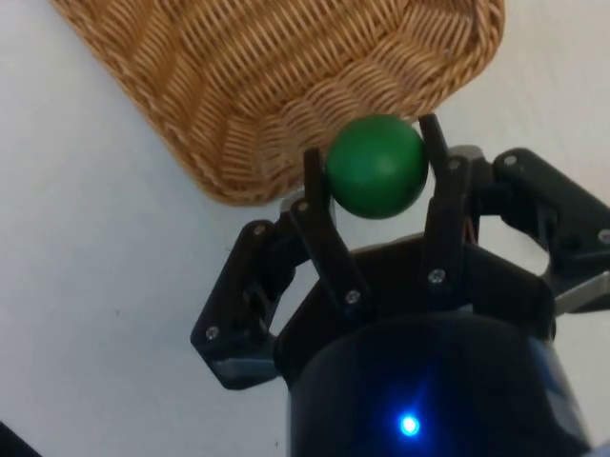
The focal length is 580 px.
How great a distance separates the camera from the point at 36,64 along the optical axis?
362mm

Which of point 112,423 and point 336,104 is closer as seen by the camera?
point 336,104

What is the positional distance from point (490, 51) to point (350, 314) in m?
0.228

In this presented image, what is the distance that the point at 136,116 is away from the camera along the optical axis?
1.260ft

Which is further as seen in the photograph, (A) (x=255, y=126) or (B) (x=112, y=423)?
(B) (x=112, y=423)

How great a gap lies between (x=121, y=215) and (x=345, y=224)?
166 mm

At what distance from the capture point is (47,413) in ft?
1.829

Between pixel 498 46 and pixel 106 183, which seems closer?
pixel 498 46

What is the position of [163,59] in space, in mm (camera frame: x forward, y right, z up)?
(324, -80, 100)

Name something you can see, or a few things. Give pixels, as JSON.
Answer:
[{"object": "green ball", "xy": [376, 167]}]

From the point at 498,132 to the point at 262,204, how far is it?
175 millimetres

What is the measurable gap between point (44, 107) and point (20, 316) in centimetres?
19.4

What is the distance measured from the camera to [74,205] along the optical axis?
42.2cm

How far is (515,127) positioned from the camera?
1.309 feet

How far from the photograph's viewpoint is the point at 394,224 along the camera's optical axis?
443 mm

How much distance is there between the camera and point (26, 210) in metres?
0.423

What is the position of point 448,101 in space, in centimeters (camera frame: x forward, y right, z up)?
(38.7, 9.4, 9.1)

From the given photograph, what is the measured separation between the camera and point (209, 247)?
44.8cm
